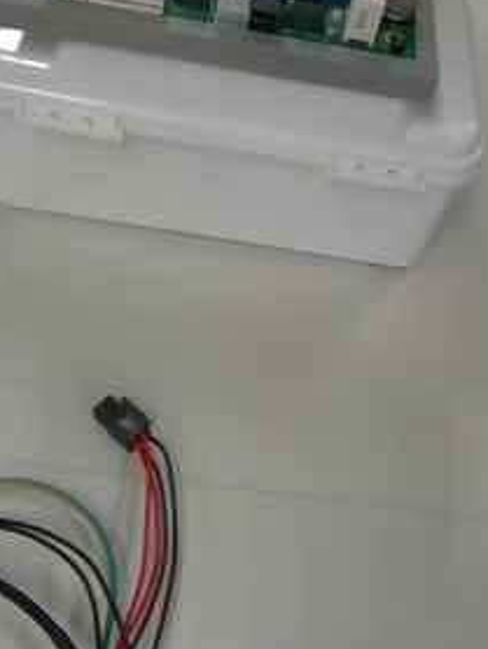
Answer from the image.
depth to the point at x=433, y=271 (mm)	523
range the point at x=433, y=271 to the point at x=157, y=117 (mm)	196
Euclidean the point at x=85, y=447–the point at x=302, y=194 (mm)	155
the point at x=302, y=194 camera range (mm)	454
sensor-to-point at x=85, y=447 distance (mm)	440
